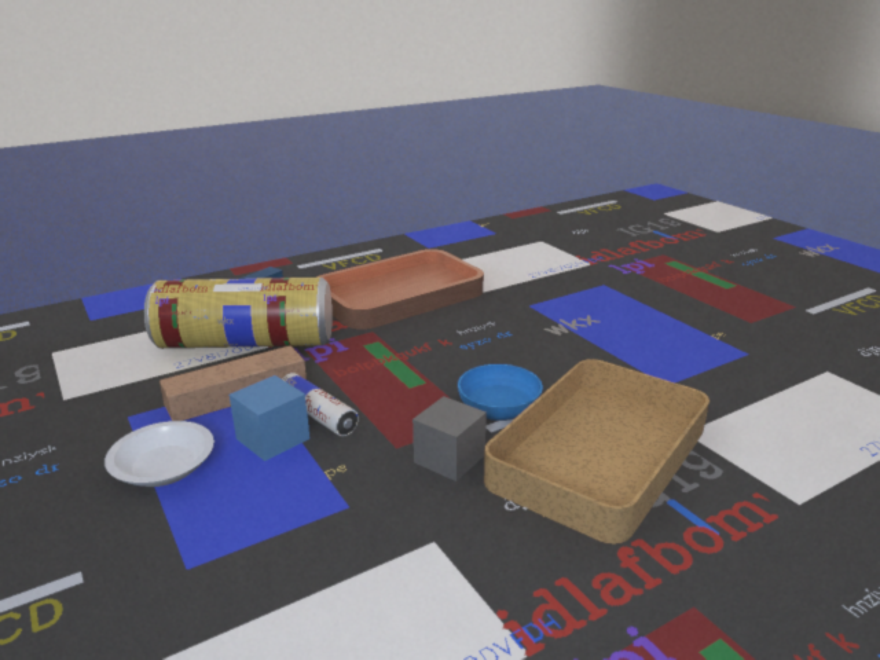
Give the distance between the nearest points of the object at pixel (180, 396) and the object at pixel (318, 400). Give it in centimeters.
0.7
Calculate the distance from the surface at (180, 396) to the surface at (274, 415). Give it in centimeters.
7.9
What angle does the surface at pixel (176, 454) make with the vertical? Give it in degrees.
90
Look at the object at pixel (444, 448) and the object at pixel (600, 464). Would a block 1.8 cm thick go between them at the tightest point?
No
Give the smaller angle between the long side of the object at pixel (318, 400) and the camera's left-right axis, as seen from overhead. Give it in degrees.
46
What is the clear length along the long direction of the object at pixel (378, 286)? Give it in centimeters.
13.1
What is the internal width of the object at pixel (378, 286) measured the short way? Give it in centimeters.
8.0
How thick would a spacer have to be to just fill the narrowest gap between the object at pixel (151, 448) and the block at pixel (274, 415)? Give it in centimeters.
1.5
